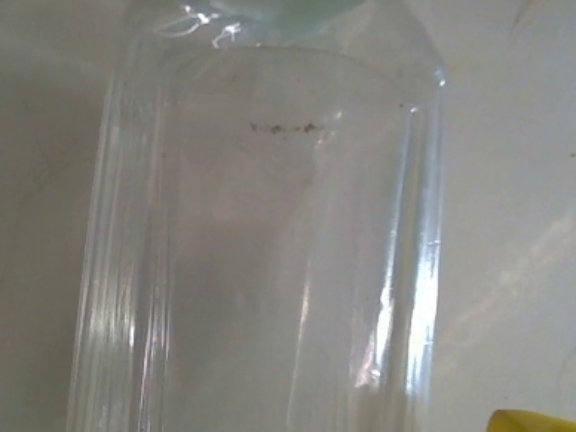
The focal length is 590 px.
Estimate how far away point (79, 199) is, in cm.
13.8
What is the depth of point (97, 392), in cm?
13.8
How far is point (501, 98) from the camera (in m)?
0.146
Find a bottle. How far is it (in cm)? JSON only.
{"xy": [189, 282], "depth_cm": 13.6}
